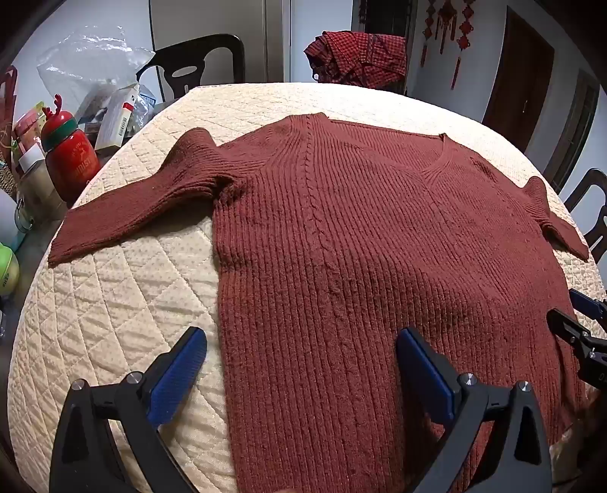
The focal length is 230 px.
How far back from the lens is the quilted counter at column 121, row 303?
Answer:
12.0cm
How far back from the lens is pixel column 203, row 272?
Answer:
13.7cm
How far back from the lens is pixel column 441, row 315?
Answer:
10.7cm
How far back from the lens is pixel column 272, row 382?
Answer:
9.5cm
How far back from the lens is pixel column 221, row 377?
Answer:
10.1cm
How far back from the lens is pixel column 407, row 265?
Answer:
12.4cm
